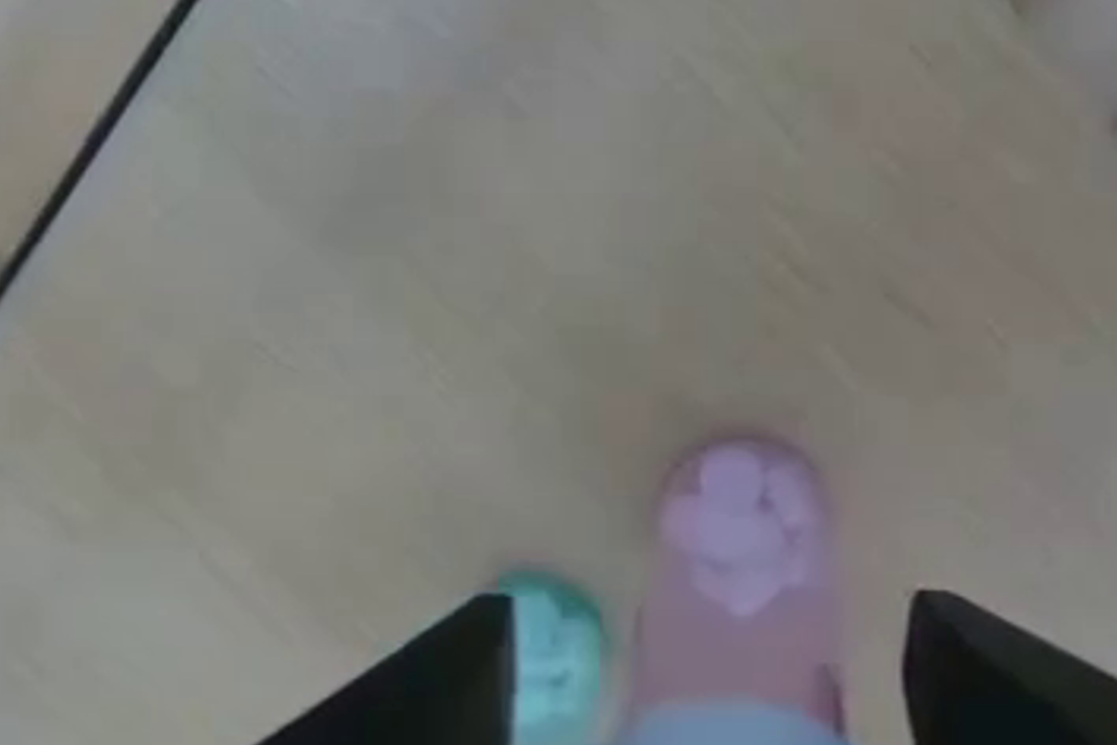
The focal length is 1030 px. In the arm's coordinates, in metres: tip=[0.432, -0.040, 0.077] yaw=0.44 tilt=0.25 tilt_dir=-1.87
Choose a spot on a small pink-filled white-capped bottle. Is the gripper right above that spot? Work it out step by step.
Small pink-filled white-capped bottle: at (730, 718)
Where the gripper would land: (712, 635)
Gap right in the image ≈ 0.002 m
Gap up in the image ≈ 0.010 m (measured parallel to the ground, though from here the point appears below the landing spot)
Image right, in the arm's axes = (cos(yaw), sin(yaw)) = (cos(0.44), sin(0.44)) = (0.905, 0.426)
Image up, in the arm's axes = (-sin(yaw), cos(yaw)) = (-0.426, 0.905)
Move = gap right × image right + gap up × image up = 0.002 × (0.905, 0.426) + 0.010 × (-0.426, 0.905) = (-0.002, 0.010) m
Goal = tip + move = (0.432, -0.040) + (-0.002, 0.010) = (0.430, -0.030) m
Length of the move = √((-0.002)² + 0.010²) = 0.010 m
Lined up (within 0.02 m)? 0.010 < 0.02, so yes
